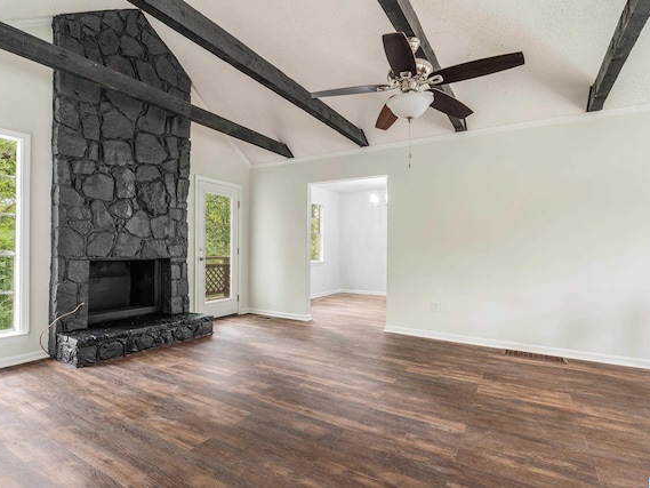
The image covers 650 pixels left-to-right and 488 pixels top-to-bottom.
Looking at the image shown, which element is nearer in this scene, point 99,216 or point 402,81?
point 402,81

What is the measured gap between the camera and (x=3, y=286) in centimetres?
334

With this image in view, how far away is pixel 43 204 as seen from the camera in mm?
3524

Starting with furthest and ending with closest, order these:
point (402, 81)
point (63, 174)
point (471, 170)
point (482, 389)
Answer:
point (471, 170) > point (63, 174) > point (482, 389) > point (402, 81)

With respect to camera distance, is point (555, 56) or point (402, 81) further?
point (555, 56)

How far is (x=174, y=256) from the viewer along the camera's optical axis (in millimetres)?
4616

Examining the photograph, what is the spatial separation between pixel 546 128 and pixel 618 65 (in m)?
1.11

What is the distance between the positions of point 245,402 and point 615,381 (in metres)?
3.32

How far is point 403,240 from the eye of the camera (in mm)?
4831

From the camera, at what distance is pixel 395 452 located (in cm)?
206

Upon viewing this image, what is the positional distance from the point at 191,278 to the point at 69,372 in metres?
2.12

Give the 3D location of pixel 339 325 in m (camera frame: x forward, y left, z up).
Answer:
(5.34, -0.22, -1.25)

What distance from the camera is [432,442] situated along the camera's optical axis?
2.16 m

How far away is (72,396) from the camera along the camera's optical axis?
268 centimetres

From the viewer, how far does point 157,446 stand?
6.72 feet

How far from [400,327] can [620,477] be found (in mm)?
2982

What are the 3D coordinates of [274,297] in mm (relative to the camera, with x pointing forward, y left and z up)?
(5929, 876, -928)

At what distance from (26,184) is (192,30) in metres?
2.38

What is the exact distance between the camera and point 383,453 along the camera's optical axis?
205 centimetres

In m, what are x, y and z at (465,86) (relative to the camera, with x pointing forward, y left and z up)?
(3.95, -1.58, 1.78)

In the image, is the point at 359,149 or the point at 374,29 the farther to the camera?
the point at 359,149

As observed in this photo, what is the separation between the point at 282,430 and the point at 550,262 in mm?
3480

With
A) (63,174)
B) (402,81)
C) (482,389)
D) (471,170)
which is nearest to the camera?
(402,81)
